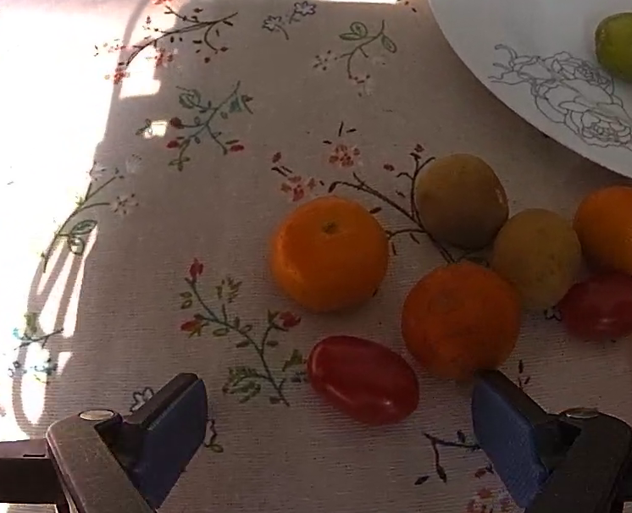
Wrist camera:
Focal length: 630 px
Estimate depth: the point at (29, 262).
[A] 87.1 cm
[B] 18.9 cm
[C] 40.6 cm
B
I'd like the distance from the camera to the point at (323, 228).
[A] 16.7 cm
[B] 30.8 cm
A
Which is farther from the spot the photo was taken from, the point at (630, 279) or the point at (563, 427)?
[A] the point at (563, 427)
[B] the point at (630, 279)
B
